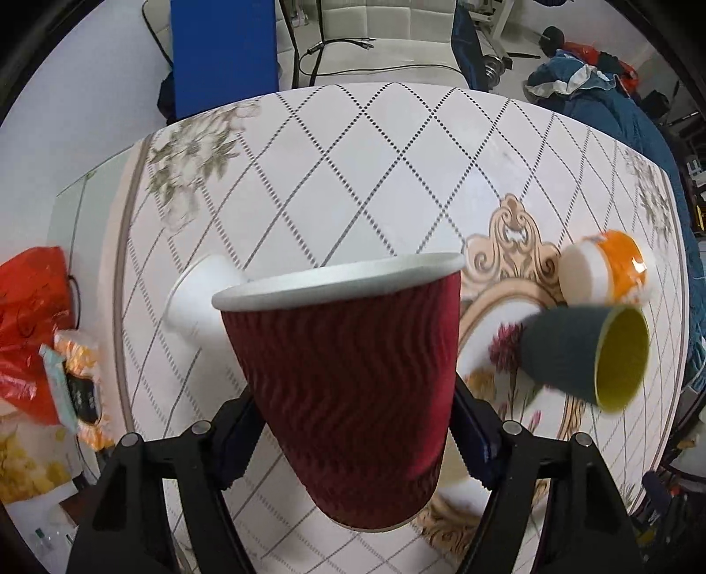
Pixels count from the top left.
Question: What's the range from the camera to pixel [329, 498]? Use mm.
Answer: 81 millimetres

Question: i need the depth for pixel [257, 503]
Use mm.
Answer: 206 millimetres

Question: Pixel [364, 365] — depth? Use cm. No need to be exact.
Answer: 6 centimetres

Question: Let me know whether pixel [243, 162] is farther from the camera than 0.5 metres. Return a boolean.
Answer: False

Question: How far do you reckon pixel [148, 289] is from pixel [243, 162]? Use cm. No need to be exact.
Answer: 16 centimetres

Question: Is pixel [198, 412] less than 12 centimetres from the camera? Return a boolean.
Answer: False

